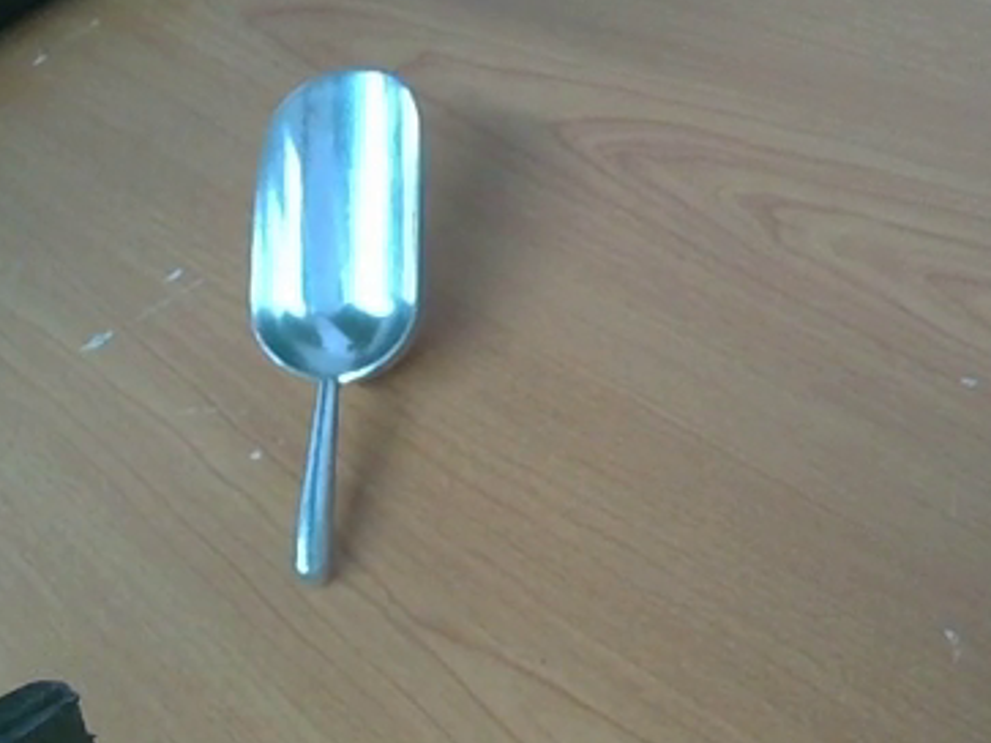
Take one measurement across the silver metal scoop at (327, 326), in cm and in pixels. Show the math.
Physical span ≈ 5.2 cm
Edges: (255, 326), (413, 326)
Apparent span = 413 - 255 = 158 px
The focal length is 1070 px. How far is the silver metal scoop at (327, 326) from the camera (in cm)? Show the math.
Distance from the camera = focal length × physical span / apparent span = 1070 × 5.2 / 158 = 35.2 cm
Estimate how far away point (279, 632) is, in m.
0.327
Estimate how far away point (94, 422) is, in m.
0.393
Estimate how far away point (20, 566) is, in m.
0.361
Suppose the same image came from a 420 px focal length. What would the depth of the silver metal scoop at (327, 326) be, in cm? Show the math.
Distance from the camera = focal length × physical span / apparent span = 420 × 5.2 / 158 = 13.8 cm
